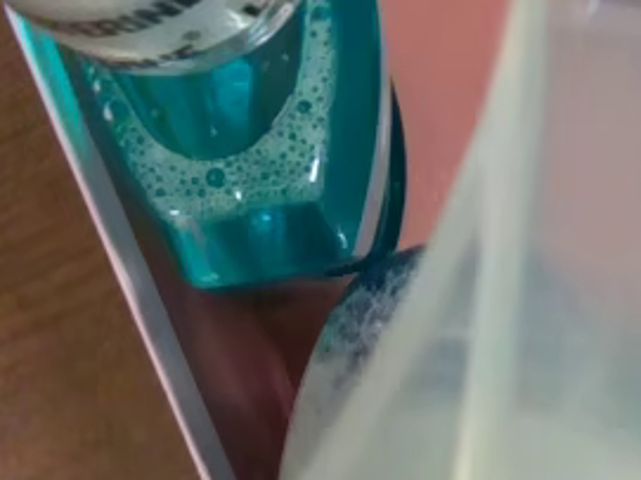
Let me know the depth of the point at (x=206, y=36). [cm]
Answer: 7.9 cm
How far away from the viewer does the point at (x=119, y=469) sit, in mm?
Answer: 233 mm
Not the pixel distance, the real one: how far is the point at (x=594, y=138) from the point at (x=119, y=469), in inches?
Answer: 6.3 in
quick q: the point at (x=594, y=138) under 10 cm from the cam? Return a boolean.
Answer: false
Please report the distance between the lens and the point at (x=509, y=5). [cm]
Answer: 21.8 cm
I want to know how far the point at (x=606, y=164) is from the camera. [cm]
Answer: 17.4 cm
